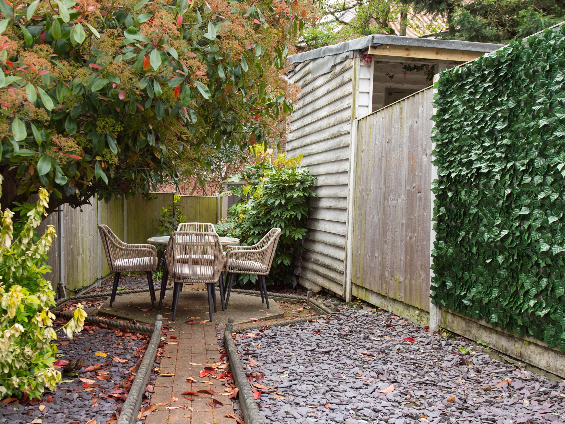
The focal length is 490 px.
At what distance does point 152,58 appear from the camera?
2.17m

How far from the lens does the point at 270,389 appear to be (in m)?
2.92

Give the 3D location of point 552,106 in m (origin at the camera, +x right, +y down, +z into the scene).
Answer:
(1.58, -0.62, 2.84)

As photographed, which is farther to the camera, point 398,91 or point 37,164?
point 398,91

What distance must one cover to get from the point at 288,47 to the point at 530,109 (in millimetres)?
1669

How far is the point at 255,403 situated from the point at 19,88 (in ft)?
6.28

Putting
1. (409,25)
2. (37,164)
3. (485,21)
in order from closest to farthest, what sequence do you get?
(37,164) < (485,21) < (409,25)

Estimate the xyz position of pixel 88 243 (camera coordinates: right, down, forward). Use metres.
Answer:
(-2.72, 0.44, 6.88)

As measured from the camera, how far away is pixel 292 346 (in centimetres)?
402

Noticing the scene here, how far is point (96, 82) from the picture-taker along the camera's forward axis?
2360 millimetres

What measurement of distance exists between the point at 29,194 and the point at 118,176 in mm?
1306

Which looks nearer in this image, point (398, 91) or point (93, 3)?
point (93, 3)

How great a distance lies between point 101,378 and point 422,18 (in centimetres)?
1826

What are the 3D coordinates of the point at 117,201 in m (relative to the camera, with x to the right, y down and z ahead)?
(-2.96, -0.19, 8.78)

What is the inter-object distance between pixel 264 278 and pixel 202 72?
3436mm

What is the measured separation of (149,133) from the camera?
119 inches

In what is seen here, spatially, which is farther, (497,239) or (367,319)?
(367,319)

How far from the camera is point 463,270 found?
12.1 feet

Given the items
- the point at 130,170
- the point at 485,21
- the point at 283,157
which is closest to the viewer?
the point at 130,170

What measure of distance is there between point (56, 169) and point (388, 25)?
649 inches

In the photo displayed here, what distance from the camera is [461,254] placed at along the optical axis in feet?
12.1

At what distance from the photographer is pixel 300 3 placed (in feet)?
10.5

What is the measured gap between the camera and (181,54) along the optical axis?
2626mm
